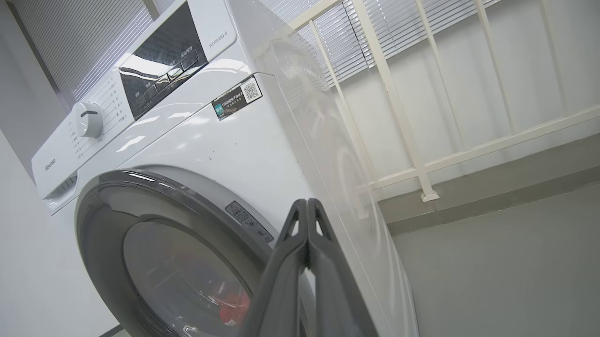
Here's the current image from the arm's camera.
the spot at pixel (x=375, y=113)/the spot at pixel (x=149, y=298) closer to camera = the spot at pixel (x=149, y=298)
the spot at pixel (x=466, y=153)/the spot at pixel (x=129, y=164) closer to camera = the spot at pixel (x=129, y=164)
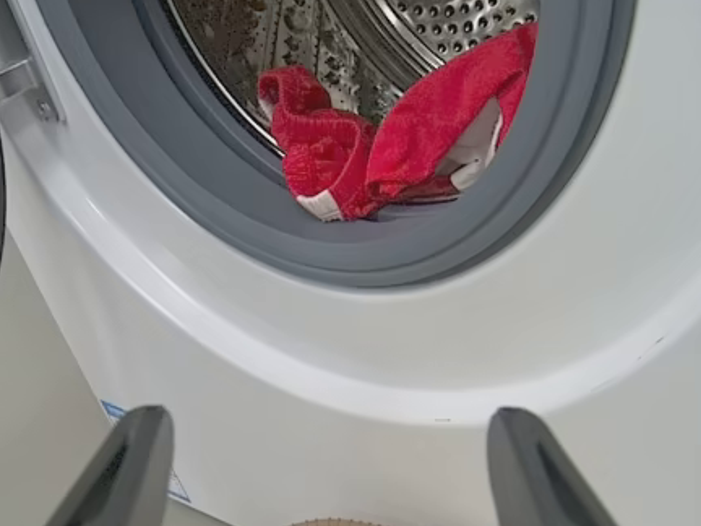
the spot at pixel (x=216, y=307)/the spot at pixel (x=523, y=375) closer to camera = the spot at pixel (x=523, y=375)
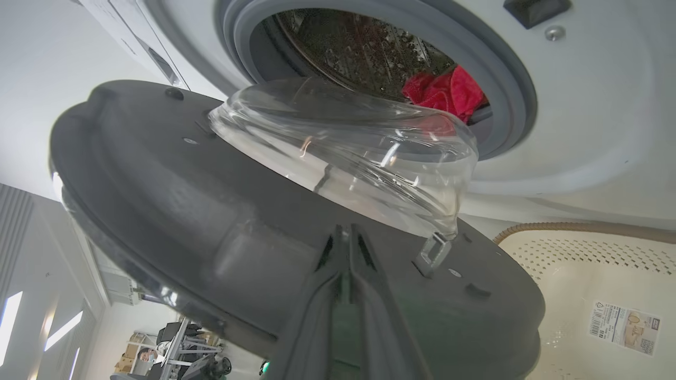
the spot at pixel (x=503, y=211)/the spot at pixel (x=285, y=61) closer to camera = the spot at pixel (x=285, y=61)
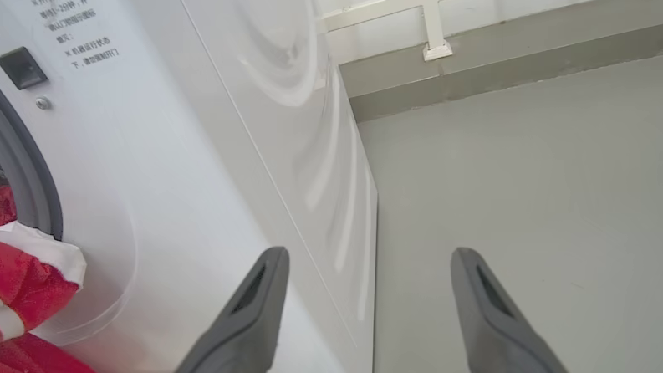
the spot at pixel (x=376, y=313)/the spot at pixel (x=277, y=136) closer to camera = the spot at pixel (x=277, y=136)
